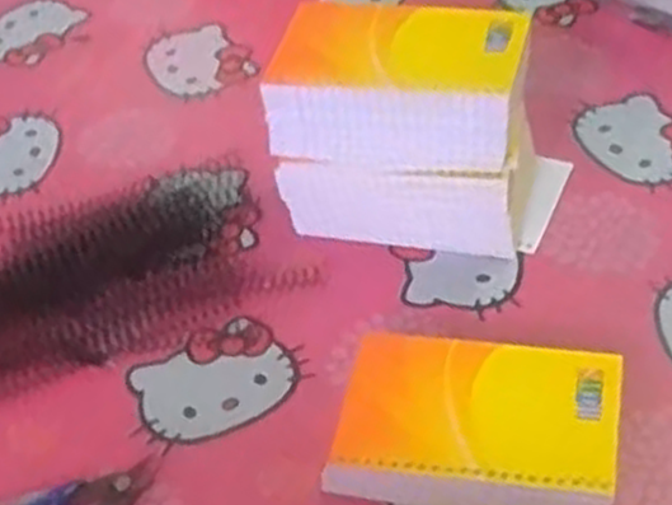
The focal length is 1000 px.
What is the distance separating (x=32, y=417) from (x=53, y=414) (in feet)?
0.038

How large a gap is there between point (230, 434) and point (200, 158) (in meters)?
0.222

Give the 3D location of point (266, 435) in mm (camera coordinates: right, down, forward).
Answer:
(-35, 93, 508)

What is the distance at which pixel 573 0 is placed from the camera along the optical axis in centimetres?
74.2

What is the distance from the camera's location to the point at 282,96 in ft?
1.765

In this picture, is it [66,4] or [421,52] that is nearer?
[421,52]

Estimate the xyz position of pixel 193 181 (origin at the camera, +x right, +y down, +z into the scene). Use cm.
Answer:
(-9.0, -4.5, 64.8)

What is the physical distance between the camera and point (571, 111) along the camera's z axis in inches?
25.49

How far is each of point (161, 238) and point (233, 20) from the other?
22.7 cm

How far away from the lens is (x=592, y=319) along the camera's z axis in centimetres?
53.2

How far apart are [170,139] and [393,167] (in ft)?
0.636

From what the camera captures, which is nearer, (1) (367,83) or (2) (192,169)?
(1) (367,83)

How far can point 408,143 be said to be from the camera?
21.41 inches

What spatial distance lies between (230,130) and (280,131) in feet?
0.436

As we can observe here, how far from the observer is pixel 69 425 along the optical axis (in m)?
0.528

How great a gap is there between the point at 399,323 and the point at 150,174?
0.213 m

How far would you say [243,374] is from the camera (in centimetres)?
53.7

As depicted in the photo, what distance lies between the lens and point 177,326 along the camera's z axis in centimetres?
56.6

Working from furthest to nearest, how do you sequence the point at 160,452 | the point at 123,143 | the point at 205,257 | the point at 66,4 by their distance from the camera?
the point at 66,4 → the point at 123,143 → the point at 205,257 → the point at 160,452

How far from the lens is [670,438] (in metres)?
0.471

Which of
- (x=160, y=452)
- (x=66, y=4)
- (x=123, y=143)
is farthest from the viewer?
(x=66, y=4)

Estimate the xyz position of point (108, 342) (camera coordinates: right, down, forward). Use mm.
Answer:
(-125, 50, 561)
